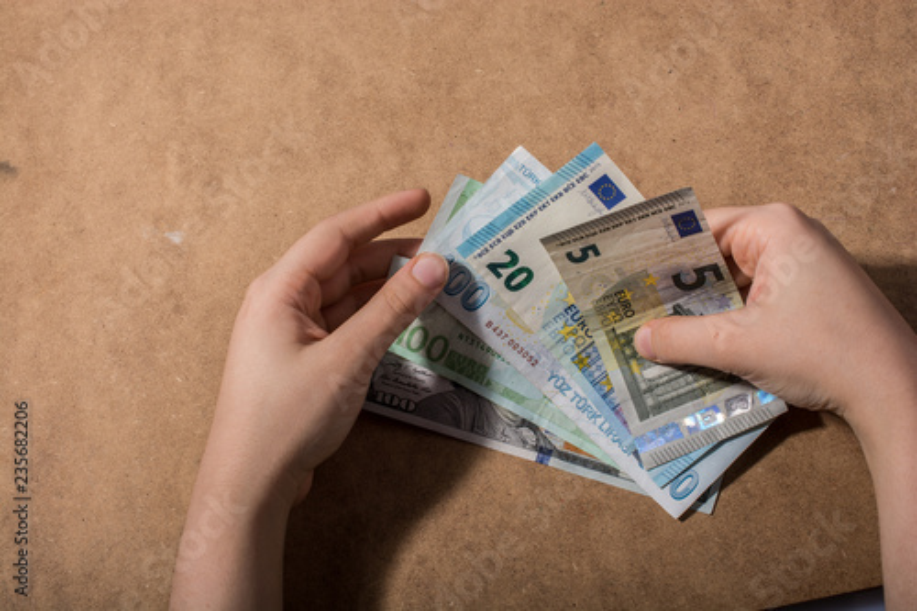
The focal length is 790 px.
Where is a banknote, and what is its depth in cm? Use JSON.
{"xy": [551, 371], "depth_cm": 32.4}
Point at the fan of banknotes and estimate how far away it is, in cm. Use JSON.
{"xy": [574, 333], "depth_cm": 32.4}
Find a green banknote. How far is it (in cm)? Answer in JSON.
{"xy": [640, 292], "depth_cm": 30.7}
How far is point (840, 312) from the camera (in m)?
0.282
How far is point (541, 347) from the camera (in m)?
0.324
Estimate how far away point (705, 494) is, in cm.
33.0
